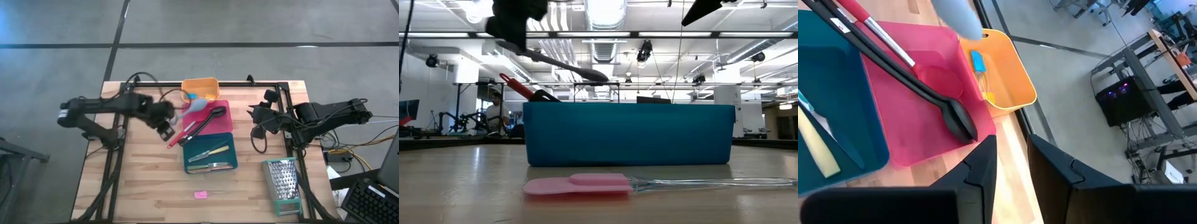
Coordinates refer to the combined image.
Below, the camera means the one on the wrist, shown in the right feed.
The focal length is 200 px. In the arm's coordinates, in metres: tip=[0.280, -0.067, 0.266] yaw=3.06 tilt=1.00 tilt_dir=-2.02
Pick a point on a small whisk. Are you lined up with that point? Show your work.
Small whisk: pixel (979, 67)
Going straight down, the gripper lands at: (917, 201)
Offset right in the picture ≈ 0.080 m
Offset up in the picture ≈ 0.301 m
Picture right, in the arm's axes = (cos(yaw), sin(yaw)) = (cos(3.06), sin(3.06)) = (-0.997, 0.082)
Picture up, in the arm's axes = (-sin(yaw), cos(yaw)) = (-0.082, -0.997)
Move = offset right * picture right + offset up * picture up = 0.080 * (-0.997, 0.082) + 0.301 * (-0.082, -0.997) = (-0.104, -0.294) m
Target = tip + move = (0.280, -0.067) + (-0.104, -0.294) = (0.176, -0.361) m
Length of the move = sqrt((-0.104)^2 + (-0.294)^2) = 0.312 m
Lined up (within 0.02 m)? 0.312 >= 0.02, so no
